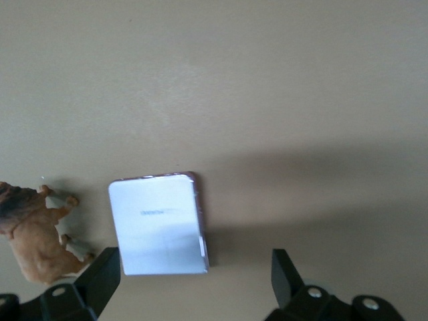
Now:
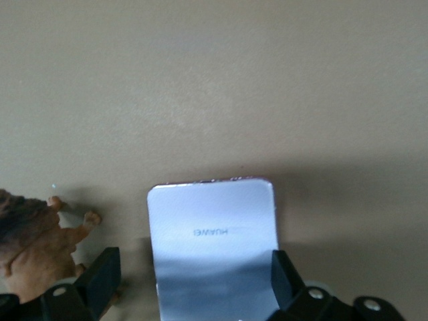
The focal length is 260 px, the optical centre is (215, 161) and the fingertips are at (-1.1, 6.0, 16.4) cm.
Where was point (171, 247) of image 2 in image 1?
[126, 222]
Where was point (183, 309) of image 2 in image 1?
[139, 266]
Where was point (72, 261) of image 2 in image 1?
[56, 231]
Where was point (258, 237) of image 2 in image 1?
[183, 215]
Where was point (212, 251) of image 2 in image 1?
[154, 225]
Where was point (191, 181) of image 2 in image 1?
[137, 177]
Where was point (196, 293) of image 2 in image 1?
[146, 255]
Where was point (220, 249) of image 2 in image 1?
[159, 224]
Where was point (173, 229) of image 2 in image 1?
[127, 211]
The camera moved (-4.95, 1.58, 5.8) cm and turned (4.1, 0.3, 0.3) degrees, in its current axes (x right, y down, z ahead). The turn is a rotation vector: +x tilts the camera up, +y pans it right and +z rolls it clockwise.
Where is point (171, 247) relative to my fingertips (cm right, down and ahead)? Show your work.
In image 1: (126, 222)
Lens distortion: small
Corrected for the turn = (126, 222) rotated by (-4.1, -0.3, -0.3) degrees = (123, 243)
Parallax in x = 123 - 171 = -48 px
Pixels from centre = 123 - 215 = -92 px
Depth = (focal length × move right - pixels from centre × move ahead) / parallax = (260 × (-4.95) - (-92) × 5.8) / (-48) = (-1287 - (-533.6)) / (-48) = -753.4 / (-48) = 15.7 cm
Right of the camera = (x - centre x) × depth / focal length = (171 - 215) × 15.7 / 260 = -2.7 cm
Down from the camera = (y - centre y) × depth / focal length = (247 - 161) × 15.7 / 260 = 5.2 cm
From the fingertips = (right, down, depth) - fingertips = (-2.7, 5.2, 15.7) - (-1.1, 6.0, 16.4) = (-1.6, -0.8, -0.7) cm
Would the fingertips close on that exact spot? yes
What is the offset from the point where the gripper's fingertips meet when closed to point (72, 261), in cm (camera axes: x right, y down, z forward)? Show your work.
In image 1: (56, 231)
Lens distortion: small, but the parallax is too slight for a reliable depth
Estimated depth ≈ 14.4 cm
Right of the camera = (x - centre x) × depth / focal length = (72 - 215) × 14.4 / 260 = -7.9 cm
Down from the camera = (y - centre y) × depth / focal length = (261 - 161) × 14.4 / 260 = 5.5 cm
From the fingertips = (right, down, depth) - fingertips = (-7.9, 5.5, 14.4) - (-1.1, 6.0, 16.4) = (-6.8, -0.5, -2.0) cm
Would the fingertips close on that exact spot? no
